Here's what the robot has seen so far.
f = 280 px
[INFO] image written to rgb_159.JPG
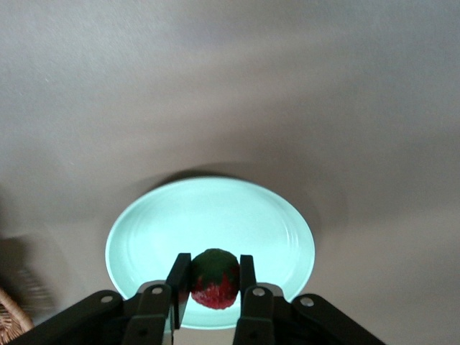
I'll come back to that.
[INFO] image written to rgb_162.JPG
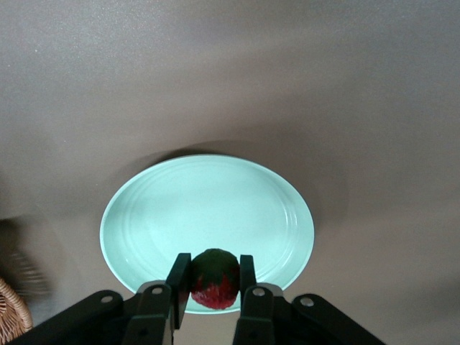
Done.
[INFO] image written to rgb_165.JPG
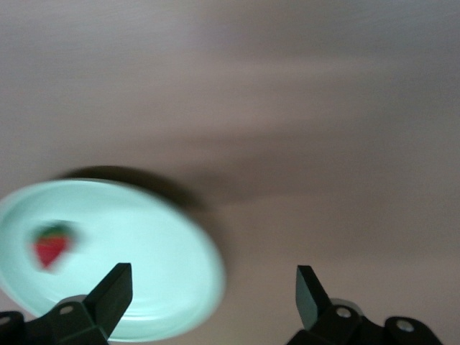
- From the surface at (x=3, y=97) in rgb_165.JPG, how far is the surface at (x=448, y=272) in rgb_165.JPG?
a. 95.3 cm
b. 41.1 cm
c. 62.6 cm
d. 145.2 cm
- b
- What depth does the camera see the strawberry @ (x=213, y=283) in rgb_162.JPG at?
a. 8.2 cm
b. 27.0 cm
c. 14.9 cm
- c
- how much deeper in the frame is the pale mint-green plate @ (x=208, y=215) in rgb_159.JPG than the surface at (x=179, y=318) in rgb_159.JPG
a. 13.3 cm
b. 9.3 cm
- a
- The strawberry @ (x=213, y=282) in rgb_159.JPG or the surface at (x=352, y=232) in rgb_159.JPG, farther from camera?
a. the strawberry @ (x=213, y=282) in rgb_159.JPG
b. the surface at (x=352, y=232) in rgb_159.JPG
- b
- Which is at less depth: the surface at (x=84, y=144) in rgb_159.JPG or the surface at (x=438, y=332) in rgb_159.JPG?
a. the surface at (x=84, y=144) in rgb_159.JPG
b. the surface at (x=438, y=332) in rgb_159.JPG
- a
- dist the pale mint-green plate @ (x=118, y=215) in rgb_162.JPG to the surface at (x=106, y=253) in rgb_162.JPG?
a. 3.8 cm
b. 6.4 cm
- a
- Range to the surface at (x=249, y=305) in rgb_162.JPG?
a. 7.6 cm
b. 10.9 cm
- b
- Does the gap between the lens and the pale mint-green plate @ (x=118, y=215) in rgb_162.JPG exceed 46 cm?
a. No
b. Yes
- a
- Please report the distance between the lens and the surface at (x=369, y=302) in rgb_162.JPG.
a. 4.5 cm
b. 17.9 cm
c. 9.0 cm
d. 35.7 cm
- d
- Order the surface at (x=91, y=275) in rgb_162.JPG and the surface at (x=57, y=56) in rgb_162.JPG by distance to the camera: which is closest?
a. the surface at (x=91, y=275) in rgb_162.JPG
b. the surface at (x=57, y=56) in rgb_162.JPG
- b
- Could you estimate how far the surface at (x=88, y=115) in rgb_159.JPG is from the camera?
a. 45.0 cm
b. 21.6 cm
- b
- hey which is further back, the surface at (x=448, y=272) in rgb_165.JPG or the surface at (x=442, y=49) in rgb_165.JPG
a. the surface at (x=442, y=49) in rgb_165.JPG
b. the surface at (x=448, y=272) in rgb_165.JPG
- b
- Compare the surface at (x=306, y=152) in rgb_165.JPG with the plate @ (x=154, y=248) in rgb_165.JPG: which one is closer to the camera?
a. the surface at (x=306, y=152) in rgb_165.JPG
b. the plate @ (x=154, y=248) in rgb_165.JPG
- a
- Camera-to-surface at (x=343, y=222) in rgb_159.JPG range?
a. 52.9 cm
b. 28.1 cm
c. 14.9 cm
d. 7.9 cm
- b
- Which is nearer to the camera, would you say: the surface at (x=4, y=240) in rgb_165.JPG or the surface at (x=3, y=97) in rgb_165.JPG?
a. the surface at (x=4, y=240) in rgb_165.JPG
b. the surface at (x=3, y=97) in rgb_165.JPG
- b
